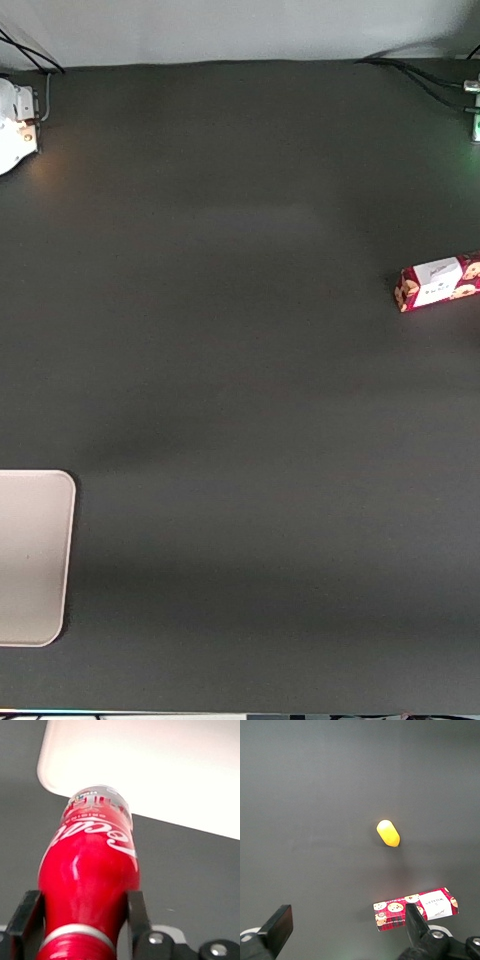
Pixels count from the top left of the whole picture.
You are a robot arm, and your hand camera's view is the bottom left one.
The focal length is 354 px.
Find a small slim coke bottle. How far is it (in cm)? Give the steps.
Location: (83, 898)
Edge pixels: (42, 895), (126, 901)
Size in the image = sqrt((126 - 42)^2 + (901 - 895)^2) = 84 px
Actual size ≈ 3.4 cm
Depth = focal length * actual size / size in the image = 354 * 3.4 / 84 = 14.3 cm
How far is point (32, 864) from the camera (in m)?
0.554
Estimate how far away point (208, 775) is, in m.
0.535
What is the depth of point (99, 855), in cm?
14.8
